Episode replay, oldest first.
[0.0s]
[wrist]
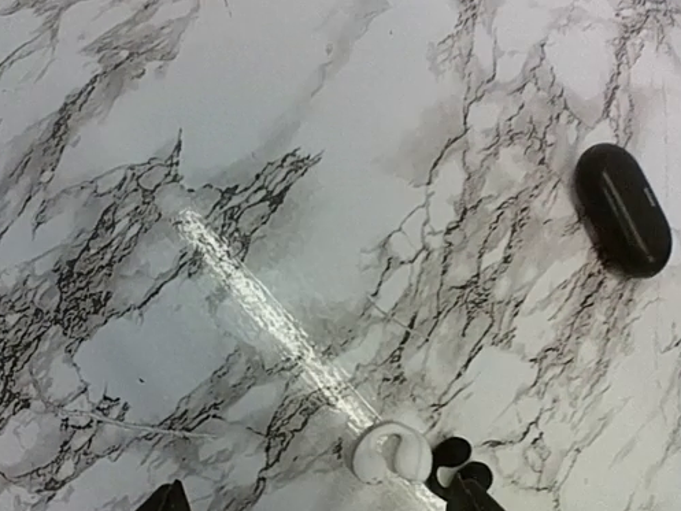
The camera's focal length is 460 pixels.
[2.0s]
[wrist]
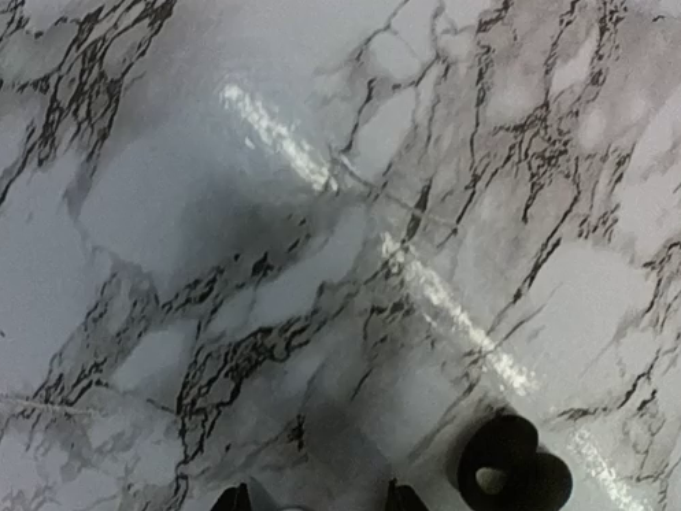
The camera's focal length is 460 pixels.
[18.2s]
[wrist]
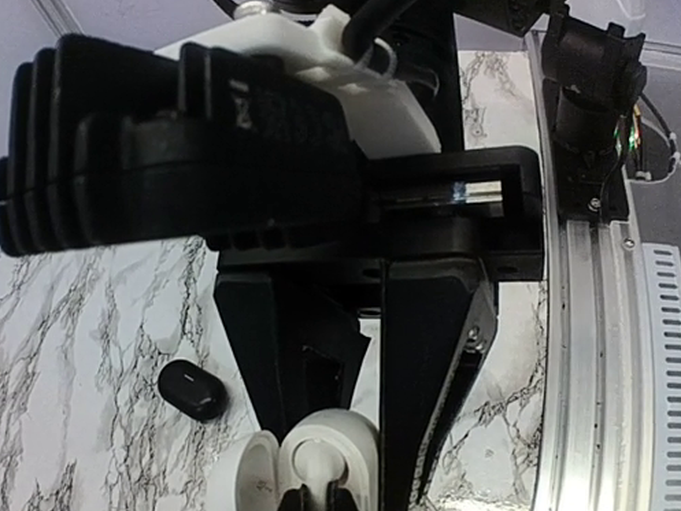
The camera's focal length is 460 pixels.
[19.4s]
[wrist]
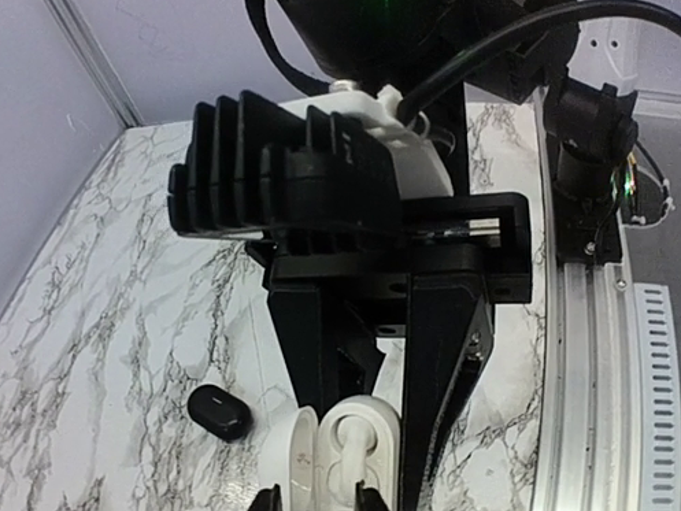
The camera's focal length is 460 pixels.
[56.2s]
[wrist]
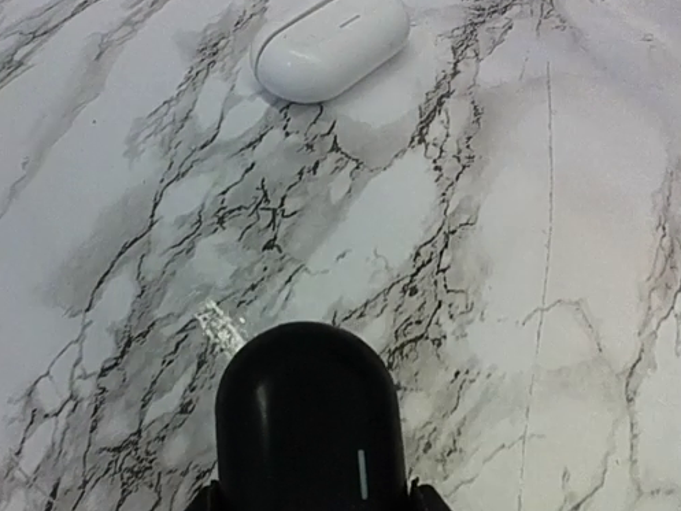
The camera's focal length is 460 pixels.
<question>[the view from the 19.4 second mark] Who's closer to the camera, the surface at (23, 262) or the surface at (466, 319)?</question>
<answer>the surface at (466, 319)</answer>
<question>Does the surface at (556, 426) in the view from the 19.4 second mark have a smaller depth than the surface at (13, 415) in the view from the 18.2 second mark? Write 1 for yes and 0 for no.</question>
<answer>1</answer>
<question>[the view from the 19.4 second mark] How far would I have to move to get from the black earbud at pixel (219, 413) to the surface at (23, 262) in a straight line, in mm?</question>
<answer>483 millimetres</answer>
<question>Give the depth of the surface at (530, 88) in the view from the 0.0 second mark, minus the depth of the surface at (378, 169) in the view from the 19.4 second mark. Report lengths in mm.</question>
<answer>114 millimetres</answer>
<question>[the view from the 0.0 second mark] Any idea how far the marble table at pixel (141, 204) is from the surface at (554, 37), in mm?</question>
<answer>233 millimetres</answer>
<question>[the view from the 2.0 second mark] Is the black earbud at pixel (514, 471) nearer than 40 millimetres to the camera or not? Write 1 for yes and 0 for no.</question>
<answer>0</answer>
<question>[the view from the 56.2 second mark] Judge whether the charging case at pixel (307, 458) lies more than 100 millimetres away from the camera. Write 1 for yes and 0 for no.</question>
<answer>0</answer>
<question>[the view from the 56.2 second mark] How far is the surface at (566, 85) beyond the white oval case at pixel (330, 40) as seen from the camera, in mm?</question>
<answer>25 millimetres</answer>
